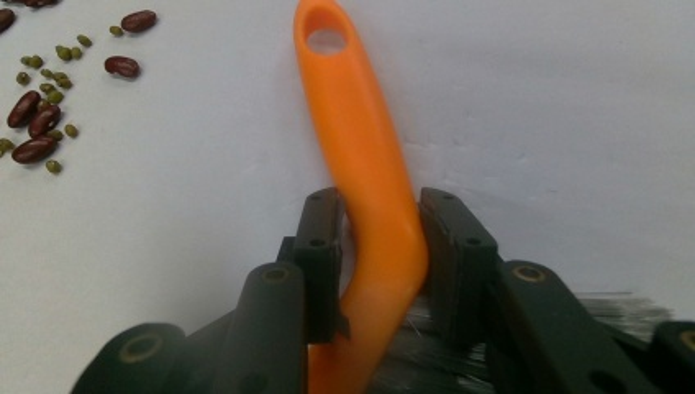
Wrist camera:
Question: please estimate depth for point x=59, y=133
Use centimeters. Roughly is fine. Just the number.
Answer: 14

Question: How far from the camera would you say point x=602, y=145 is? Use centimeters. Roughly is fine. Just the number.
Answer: 11

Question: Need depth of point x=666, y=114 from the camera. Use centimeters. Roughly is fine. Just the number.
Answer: 11

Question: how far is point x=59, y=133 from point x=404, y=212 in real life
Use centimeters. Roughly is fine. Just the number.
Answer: 14

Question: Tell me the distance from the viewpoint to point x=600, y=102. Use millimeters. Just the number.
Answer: 119

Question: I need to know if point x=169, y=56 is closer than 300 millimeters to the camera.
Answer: Yes.

